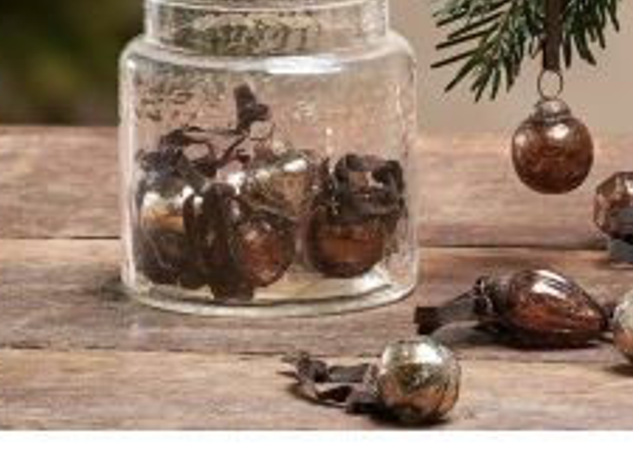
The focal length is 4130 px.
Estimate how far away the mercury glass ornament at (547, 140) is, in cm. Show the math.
Opposite edges: (552, 97), (552, 195)
True span ~ 3.5 cm
Span in pixels = 195 - 97 = 98 px
Distance from the camera = focal length * true span / span in pixels = 4130 * 3.5 / 98 = 147.5 cm
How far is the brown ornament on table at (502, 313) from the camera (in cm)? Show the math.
Opposite edges: (419, 306), (610, 328)
True span ~ 6.5 cm
Span in pixels = sqrt((610 - 419)**2 + (328 - 306)**2) = 192 px
Distance from the camera = focal length * true span / span in pixels = 4130 * 6.5 / 192 = 139.8 cm
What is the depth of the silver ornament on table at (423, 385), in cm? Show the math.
Opposite edges: (416, 336), (416, 423)
True span ~ 2.8 cm
Span in pixels = 423 - 336 = 87 px
Distance from the camera = focal length * true span / span in pixels = 4130 * 2.8 / 87 = 132.9 cm
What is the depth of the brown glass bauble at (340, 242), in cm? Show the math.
Opposite edges: (304, 241), (386, 241)
True span ~ 2.9 cm
Span in pixels = 386 - 304 = 82 px
Distance from the camera = focal length * true span / span in pixels = 4130 * 2.9 / 82 = 146.1 cm
